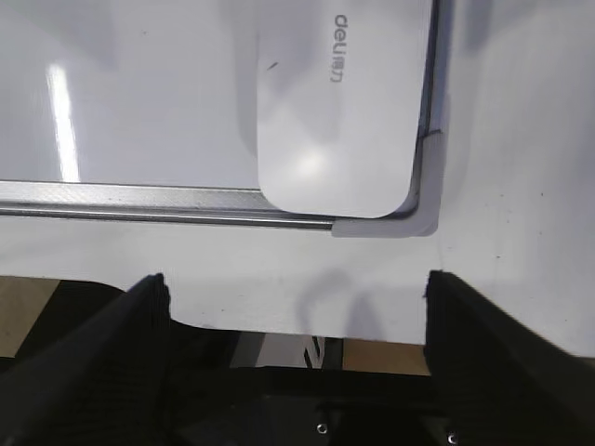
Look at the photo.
Depth estimate for point <33, 45>, please. [cm] Reply in plain English.

Somewhere near 21.7 cm.

Depth estimate for point <295, 168>, please. [cm] Reply in plain English.

Somewhere near 18.5 cm.

Depth estimate for point <98, 32>, please. [cm] Reply in plain English.

Somewhere near 21.1 cm.

Depth estimate for point <434, 163>, please. [cm] Reply in plain English.

Somewhere near 20.4 cm.

